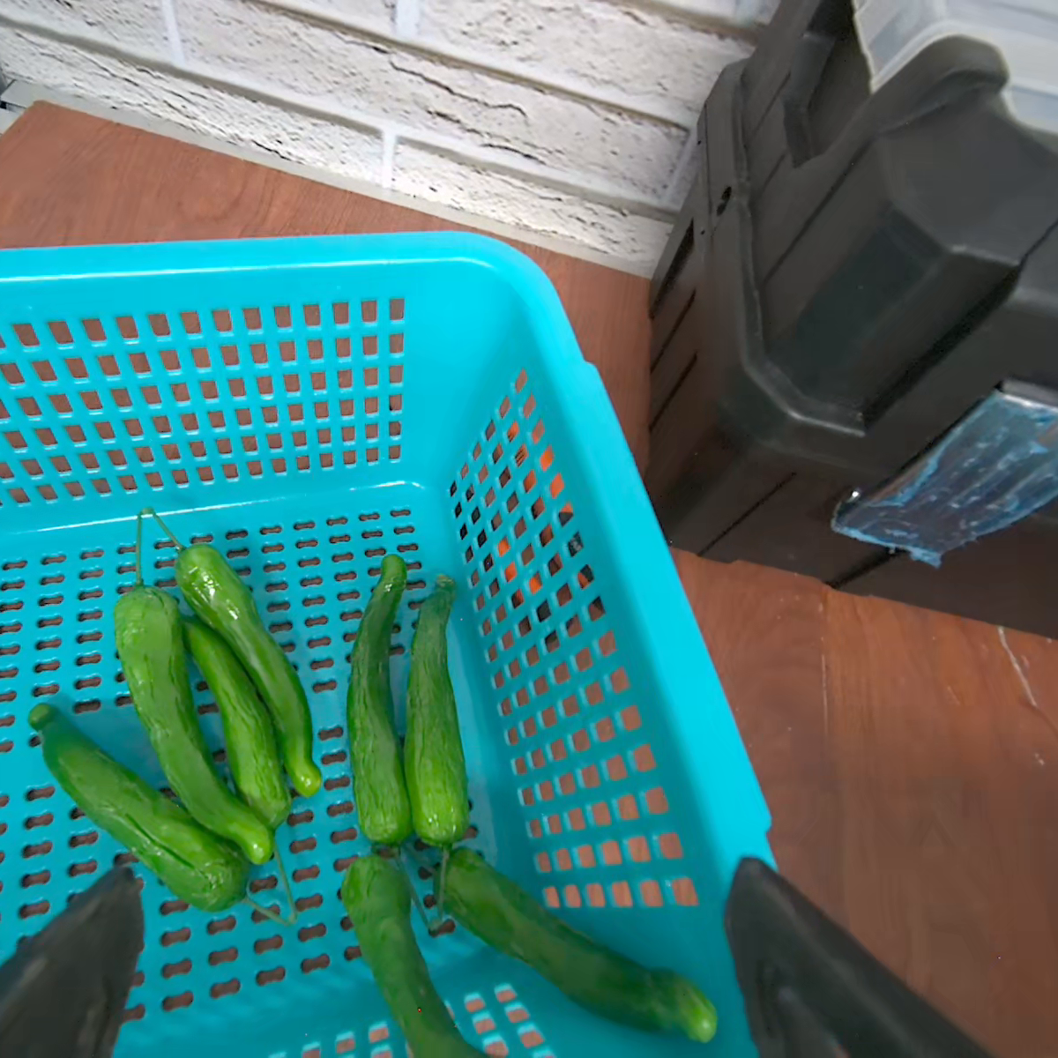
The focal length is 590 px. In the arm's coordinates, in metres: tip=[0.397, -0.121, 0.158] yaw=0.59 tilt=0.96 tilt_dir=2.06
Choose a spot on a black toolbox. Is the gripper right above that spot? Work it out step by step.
Black toolbox: at (982, 275)
Where the gripper would land: (392, 878)
Offset right in the picture: about 0.138 m
Offset up in the picture: about 0.129 m
Picture right, in the arm's axes = (cos(yaw), sin(yaw)) = (cos(0.59), sin(0.59)) = (0.831, 0.556)
Picture up, in the arm's axes = (-sin(yaw), cos(yaw)) = (-0.556, 0.831)
Move = offset right * picture right + offset up * picture up = 0.138 * (0.831, 0.556) + 0.129 * (-0.556, 0.831) = (0.043, 0.184) m
Target = tip + move = (0.397, -0.121) + (0.043, 0.184) = (0.440, 0.063) m
Length of the move = sqrt(0.043^2 + 0.184^2) = 0.189 m
Lined up (within 0.02 m)? 0.189 >= 0.02, so no
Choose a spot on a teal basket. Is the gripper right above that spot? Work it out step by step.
Teal basket: at (156, 275)
Where the gripper would land: (392, 878)
Offset right in the picture: about -0.089 m
Offset up in the picture: about 0.163 m
Picture right, in the arm's axes = (cos(yaw), sin(yaw)) = (cos(0.59), sin(0.59)) = (0.831, 0.556)
Picture up, in the arm's axes = (-sin(yaw), cos(yaw)) = (-0.556, 0.831)
Move = offset right * picture right + offset up * picture up = -0.089 * (0.831, 0.556) + 0.163 * (-0.556, 0.831) = (-0.165, 0.086) m
Target = tip + move = (0.397, -0.121) + (-0.165, 0.086) = (0.232, -0.035) m
Length of the move = sqrt((-0.165)^2 + 0.086^2) = 0.186 m
Lined up (within 0.02 m)? 0.186 >= 0.02, so no
